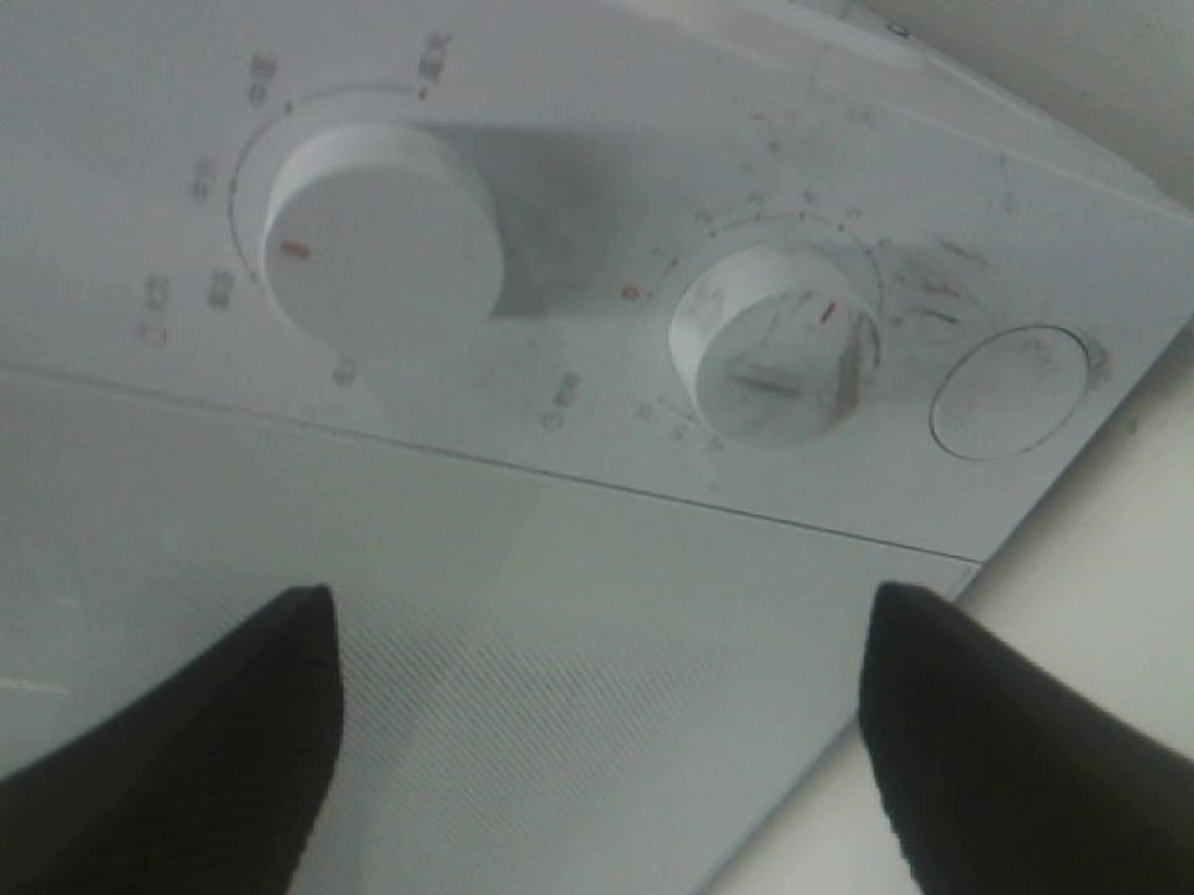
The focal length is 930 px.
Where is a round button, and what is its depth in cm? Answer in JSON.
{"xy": [383, 261], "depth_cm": 14.4}
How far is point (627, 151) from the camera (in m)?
0.158
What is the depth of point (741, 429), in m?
0.177
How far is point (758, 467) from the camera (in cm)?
20.7
